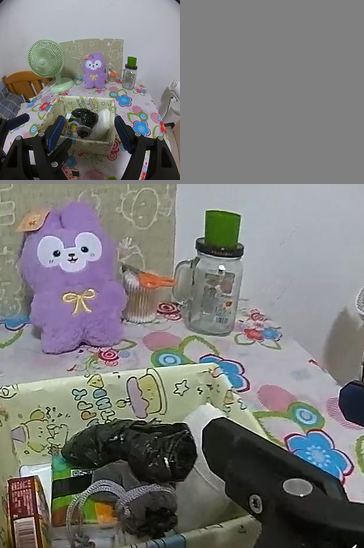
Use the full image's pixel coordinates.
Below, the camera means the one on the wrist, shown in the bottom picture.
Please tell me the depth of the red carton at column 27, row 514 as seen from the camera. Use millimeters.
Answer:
202 millimeters
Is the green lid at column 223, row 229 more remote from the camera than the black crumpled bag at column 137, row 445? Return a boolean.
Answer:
true
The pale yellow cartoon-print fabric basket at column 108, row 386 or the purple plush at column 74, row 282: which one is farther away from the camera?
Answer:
the purple plush
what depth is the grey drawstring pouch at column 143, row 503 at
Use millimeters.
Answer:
224 millimeters
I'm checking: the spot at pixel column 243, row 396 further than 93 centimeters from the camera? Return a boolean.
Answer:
false
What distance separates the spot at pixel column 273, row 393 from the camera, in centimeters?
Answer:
44.6 centimeters
